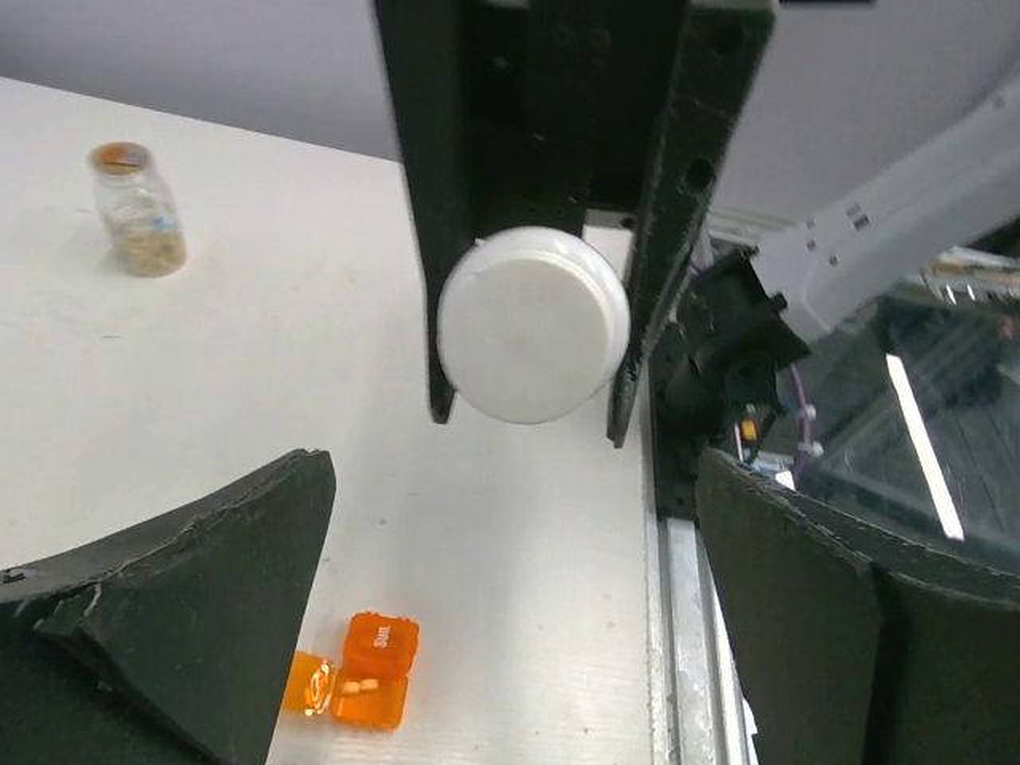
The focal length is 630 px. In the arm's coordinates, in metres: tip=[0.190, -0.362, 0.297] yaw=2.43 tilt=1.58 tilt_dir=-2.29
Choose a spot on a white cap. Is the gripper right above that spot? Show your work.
White cap: pixel (533, 303)
Going straight down, the gripper lands at: (428, 721)
Gap right in the picture ≈ -0.001 m
Gap up in the picture ≈ 0.020 m
Picture right, in the arm's axes = (cos(yaw), sin(yaw)) = (cos(2.43), sin(2.43)) = (-0.757, 0.653)
Picture up, in the arm's axes = (-sin(yaw), cos(yaw)) = (-0.653, -0.757)
Move = gap right * picture right + gap up * picture up = -0.001 * (-0.757, 0.653) + 0.020 * (-0.653, -0.757) = (-0.012, -0.016) m
New position = tip + move = (0.190, -0.362) + (-0.012, -0.016) = (0.178, -0.378) m
Distance to move = sqrt((-0.012)^2 + (-0.016)^2) = 0.02000 m
Lined up (within 0.02 m)? 0.02000 >= 0.02, so no
